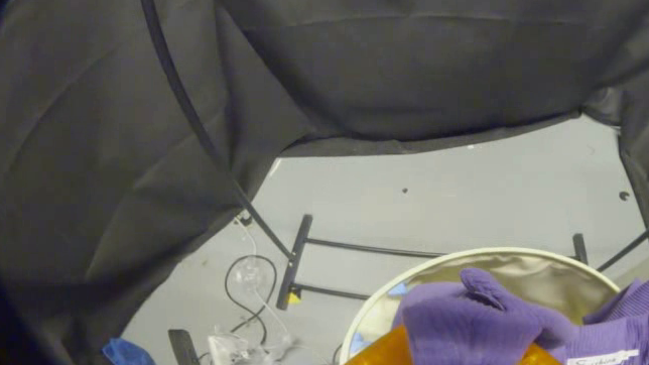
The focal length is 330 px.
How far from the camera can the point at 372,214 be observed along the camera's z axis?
956 millimetres

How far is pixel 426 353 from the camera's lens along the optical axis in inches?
3.31

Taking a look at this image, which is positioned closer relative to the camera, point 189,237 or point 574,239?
point 574,239

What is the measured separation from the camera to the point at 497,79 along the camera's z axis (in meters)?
0.88

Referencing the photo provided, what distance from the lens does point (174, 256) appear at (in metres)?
0.96

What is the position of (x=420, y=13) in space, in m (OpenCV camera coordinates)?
(0.239, -0.547, 0.772)

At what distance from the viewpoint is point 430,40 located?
82.6 centimetres

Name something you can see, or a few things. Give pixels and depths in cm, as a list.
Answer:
- round hamper (502, 258): 34.8 cm

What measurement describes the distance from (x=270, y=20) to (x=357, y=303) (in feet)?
3.13

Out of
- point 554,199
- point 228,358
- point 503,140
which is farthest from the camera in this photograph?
point 503,140

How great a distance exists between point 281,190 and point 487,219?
672 mm

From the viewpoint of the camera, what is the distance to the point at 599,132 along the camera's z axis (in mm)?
960

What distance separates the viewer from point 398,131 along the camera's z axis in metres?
1.10

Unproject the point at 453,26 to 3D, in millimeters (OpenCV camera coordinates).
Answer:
(344, -516, 775)

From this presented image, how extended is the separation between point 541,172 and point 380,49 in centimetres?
72.1

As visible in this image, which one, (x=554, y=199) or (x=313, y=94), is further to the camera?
(x=313, y=94)

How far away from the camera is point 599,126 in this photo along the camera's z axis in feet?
3.20

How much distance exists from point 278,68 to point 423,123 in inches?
21.78
